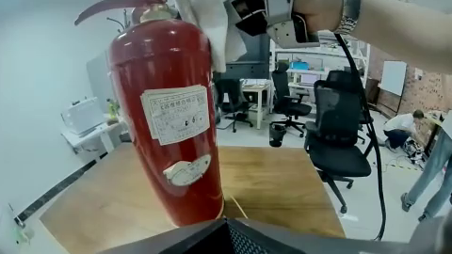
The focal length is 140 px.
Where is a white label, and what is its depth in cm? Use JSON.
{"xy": [176, 112], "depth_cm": 14.1}
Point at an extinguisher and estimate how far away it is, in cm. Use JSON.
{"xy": [159, 60], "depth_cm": 11.5}
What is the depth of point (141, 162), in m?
0.179
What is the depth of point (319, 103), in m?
1.164
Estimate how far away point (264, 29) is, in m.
0.181
